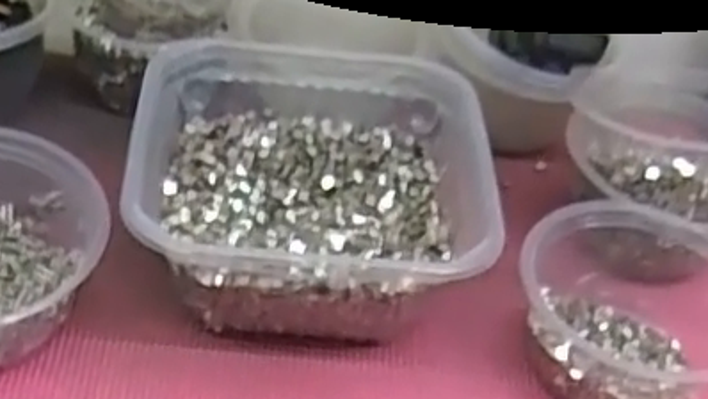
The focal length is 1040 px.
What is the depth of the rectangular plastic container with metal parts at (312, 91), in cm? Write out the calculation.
Opposite edges: (119, 195), (500, 195)
Real size ≈ 19.7 cm
Size in pixels = 500 − 119 = 381 px
Distance = focal length × real size ÷ size in pixels = 1040 × 19.7 ÷ 381 = 53.8 cm
